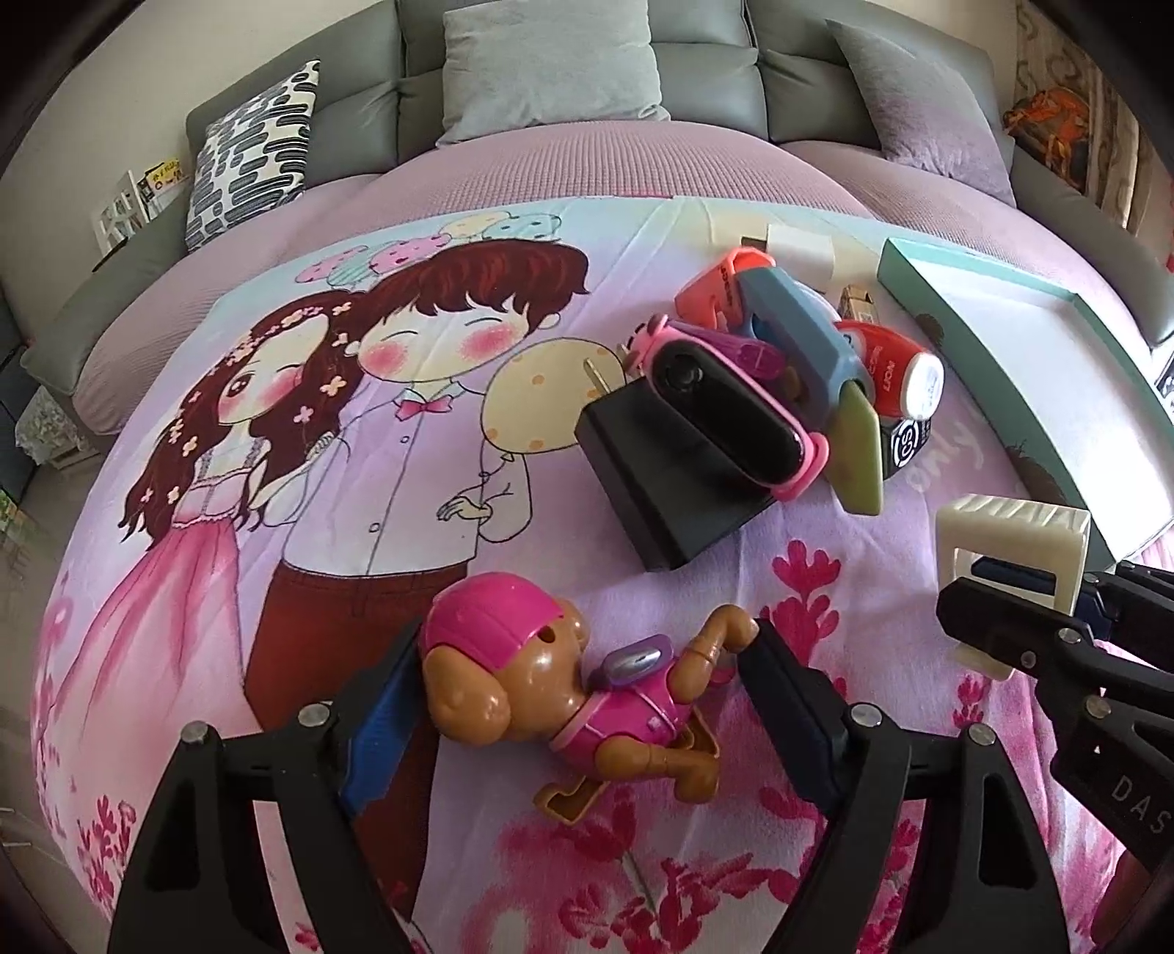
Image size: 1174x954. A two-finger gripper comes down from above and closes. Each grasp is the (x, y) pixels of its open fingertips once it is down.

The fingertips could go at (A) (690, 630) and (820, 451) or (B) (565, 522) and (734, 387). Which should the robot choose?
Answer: B

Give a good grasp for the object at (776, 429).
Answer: [[598, 383], [814, 525]]

